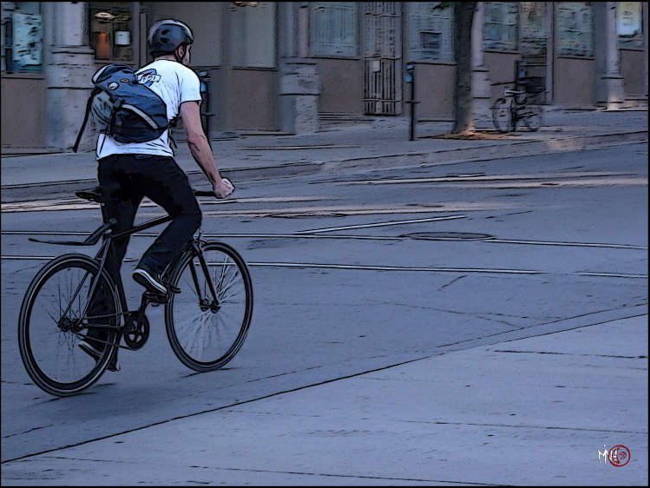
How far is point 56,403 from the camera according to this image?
11733 mm

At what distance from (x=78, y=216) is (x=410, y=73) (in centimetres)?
1692

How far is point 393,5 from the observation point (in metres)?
53.6

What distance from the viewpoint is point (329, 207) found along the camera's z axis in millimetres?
27482

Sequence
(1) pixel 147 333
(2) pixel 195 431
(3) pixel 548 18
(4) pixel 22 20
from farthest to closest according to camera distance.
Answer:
1. (3) pixel 548 18
2. (4) pixel 22 20
3. (1) pixel 147 333
4. (2) pixel 195 431

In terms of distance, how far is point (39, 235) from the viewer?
23480 mm

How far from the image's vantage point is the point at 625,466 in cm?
915

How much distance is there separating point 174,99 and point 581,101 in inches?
1961

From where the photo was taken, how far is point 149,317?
1616 cm

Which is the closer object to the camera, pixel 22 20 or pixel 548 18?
pixel 22 20

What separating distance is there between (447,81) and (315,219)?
101 ft

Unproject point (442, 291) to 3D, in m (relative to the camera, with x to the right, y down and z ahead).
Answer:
(0.87, 0.35, 17.57)

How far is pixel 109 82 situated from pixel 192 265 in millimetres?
1342

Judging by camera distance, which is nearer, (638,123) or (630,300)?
(630,300)

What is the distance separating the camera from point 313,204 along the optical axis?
28.3 metres

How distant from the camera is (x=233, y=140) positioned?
46.8 metres

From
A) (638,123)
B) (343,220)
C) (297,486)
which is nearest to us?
(297,486)

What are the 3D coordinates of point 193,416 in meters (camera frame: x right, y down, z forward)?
(-0.61, 0.81, 11.06)

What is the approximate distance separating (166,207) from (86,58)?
30305 millimetres

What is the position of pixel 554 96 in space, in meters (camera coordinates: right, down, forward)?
(5.85, -3.74, 60.12)

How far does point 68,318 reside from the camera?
11991 millimetres

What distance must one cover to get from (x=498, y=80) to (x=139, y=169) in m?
45.3
